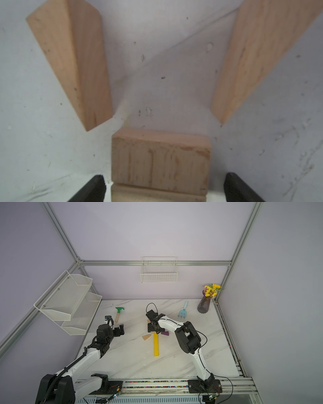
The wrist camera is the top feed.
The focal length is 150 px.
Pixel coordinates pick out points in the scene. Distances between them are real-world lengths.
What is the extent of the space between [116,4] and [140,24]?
0.02 metres

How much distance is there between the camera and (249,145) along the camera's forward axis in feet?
0.30

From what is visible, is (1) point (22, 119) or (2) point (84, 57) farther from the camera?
(1) point (22, 119)

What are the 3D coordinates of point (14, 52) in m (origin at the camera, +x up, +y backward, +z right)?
(0.033, -0.107, -0.107)

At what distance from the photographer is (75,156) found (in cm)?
11.2

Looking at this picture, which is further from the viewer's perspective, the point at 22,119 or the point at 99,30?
the point at 22,119

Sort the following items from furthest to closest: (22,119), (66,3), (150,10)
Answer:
(22,119) → (150,10) → (66,3)

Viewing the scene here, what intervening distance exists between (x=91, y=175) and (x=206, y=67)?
0.365 ft

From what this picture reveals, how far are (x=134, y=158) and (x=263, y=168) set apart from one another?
3.25 inches

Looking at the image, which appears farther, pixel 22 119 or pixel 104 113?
pixel 22 119

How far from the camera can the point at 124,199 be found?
94 millimetres

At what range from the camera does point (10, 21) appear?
0.10 meters

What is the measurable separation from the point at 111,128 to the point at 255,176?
102mm

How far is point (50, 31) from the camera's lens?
0.236ft

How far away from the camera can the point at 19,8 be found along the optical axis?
0.336ft

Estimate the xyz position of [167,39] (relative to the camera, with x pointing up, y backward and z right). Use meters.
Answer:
(0.036, -0.091, 0.004)

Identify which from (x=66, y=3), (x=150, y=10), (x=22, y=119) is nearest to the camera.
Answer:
(x=66, y=3)

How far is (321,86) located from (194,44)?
76mm

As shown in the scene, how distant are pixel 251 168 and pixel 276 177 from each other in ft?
0.05

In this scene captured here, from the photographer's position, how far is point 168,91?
0.10 metres

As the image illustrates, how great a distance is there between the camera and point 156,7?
0.293 feet

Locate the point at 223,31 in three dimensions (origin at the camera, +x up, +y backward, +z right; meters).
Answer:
(0.038, -0.086, 0.037)

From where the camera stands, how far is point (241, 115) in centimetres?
9.1
